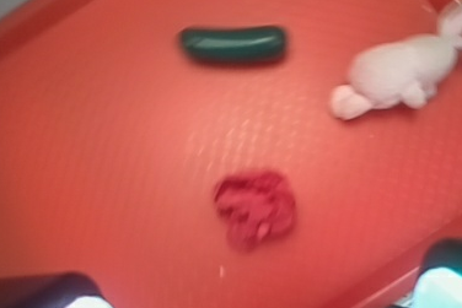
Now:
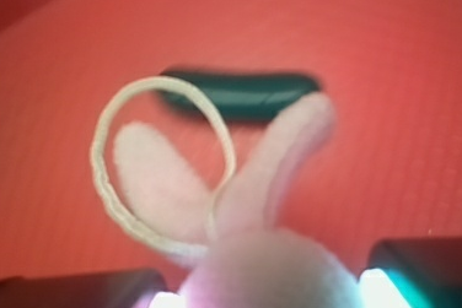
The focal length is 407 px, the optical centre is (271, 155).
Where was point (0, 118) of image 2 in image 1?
[72, 68]
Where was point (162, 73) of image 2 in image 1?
[181, 31]
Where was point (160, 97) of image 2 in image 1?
[181, 50]
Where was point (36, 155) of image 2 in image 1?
[97, 92]
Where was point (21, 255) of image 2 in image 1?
[86, 161]
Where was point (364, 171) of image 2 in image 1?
[323, 95]
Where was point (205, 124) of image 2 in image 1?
[212, 67]
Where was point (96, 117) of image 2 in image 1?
[138, 65]
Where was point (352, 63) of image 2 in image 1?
[313, 22]
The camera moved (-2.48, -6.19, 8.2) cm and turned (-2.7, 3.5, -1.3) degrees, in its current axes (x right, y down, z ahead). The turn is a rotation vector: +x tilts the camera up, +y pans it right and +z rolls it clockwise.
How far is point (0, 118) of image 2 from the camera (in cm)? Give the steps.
In image 1: (72, 68)
Lens distortion: too large to triangulate
Estimated depth ≈ 19.7 cm
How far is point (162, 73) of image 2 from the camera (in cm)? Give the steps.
In image 1: (181, 31)
Lens distortion: small
With the camera's turn undone = (181, 31) rotated by (2.7, -3.5, 1.3) degrees = (156, 5)
Disparity in y = 5 - 73 = -68 px
Pixels from centre = 5 - 155 = -150 px
Depth = (focal length · move down - pixels from centre · move ahead) / disparity = (407 · (-6.19) - (-150) · 8.2) / (-68) = (-2519.33 - (-1230)) / (-68) = -1289.33 / (-68) = 19.0 cm
